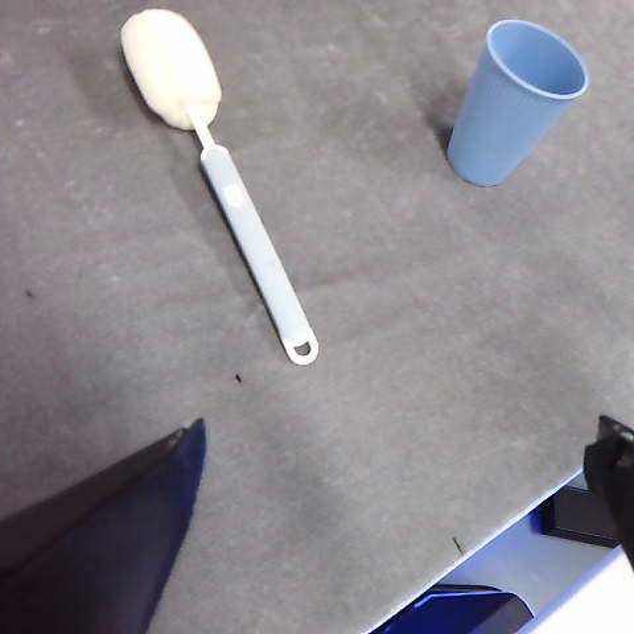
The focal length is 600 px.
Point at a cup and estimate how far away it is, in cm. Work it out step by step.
Position in the image: (513, 124)
Edges: (474, 74), (542, 135)
Apparent span = √((542 − 474)² + (135 − 74)²) = 91 px
Real span ≈ 6.8 cm
Depth = focal length × real span / apparent span = 600 × 6.8 / 91 = 44.8 cm
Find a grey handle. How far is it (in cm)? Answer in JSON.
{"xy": [299, 340], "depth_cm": 37.0}
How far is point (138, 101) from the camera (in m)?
0.436
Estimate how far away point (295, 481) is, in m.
0.330
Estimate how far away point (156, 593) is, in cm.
11.1
